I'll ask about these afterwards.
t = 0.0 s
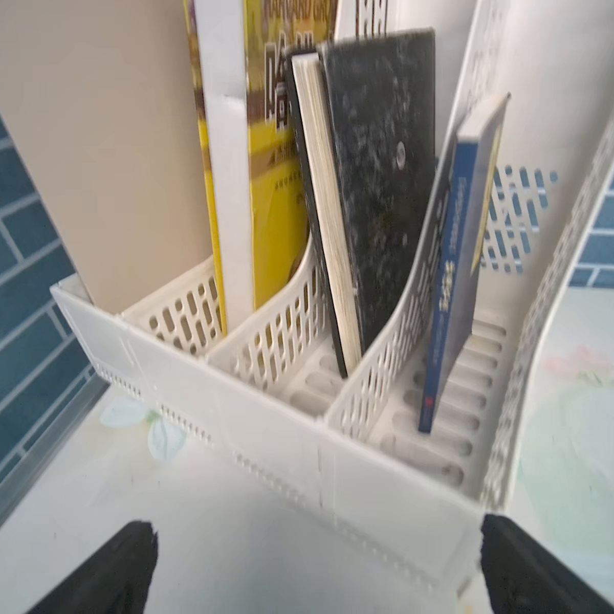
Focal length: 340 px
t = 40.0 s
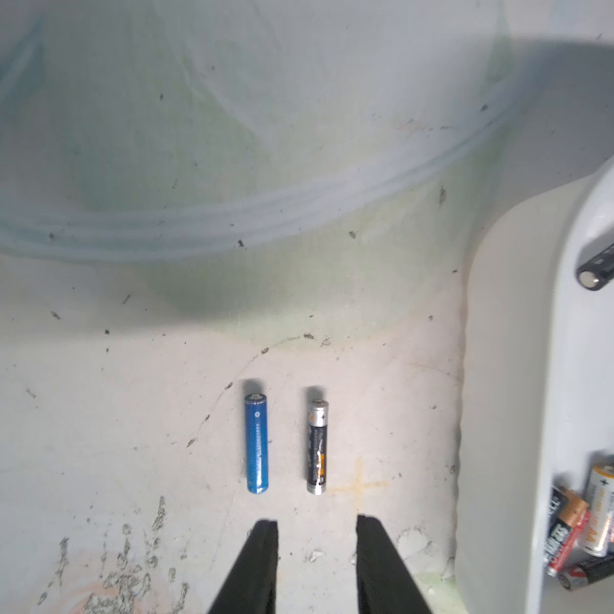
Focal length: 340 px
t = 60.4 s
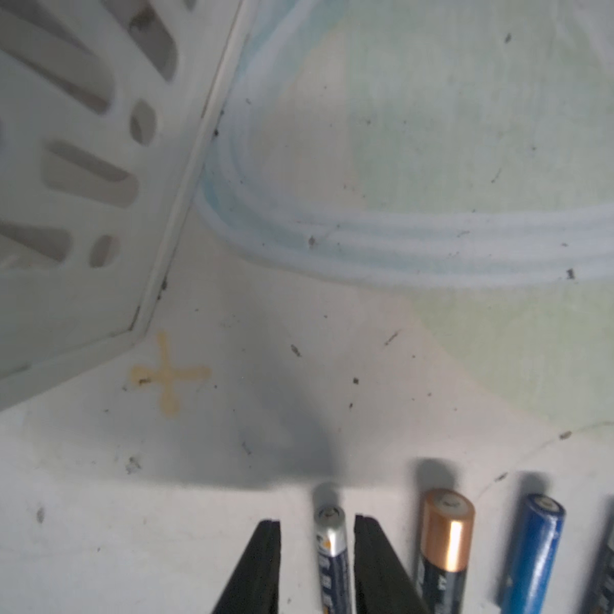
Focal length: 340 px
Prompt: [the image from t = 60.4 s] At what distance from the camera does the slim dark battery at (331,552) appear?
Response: 10.6 cm

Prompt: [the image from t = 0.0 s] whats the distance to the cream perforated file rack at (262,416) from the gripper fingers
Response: 9.4 cm

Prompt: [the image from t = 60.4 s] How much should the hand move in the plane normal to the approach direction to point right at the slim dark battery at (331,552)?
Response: Right by 0.4 cm / down by 1.9 cm

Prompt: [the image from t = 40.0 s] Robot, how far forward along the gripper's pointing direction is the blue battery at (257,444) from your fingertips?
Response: 5.5 cm

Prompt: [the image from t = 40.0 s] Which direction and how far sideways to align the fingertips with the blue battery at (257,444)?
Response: Left by 2.8 cm

